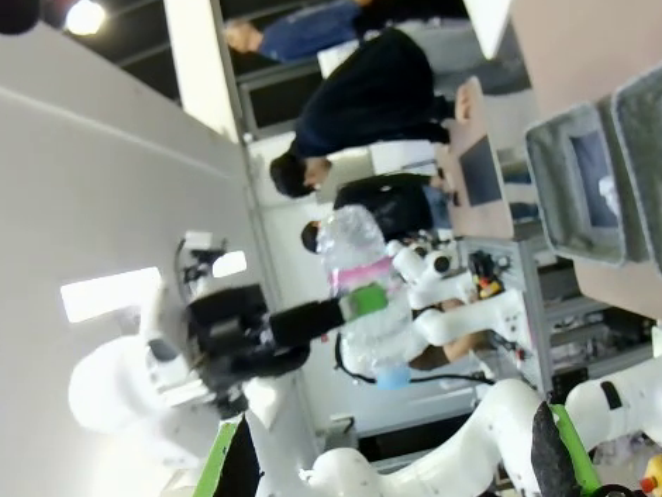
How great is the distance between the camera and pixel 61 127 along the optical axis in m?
2.40

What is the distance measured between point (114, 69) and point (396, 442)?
15.229 feet

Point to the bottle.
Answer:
(378, 338)

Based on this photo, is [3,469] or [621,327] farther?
[621,327]

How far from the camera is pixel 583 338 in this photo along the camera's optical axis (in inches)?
95.61

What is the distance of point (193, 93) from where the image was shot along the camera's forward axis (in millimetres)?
5475

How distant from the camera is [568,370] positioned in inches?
73.13

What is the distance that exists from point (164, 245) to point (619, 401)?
3024 millimetres

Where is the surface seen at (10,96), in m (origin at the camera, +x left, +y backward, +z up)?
(1.484, -1.993, 0.729)

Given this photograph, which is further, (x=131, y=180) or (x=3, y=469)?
(x=131, y=180)

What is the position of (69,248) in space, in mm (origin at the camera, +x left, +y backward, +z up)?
(1254, -2259, 20)

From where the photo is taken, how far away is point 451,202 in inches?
104.80

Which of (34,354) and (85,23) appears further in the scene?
(85,23)

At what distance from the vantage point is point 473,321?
2009 mm

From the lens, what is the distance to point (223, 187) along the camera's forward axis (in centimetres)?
485.1

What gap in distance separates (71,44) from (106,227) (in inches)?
45.33

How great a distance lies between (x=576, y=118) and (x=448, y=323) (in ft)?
4.53

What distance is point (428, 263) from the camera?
1.98m
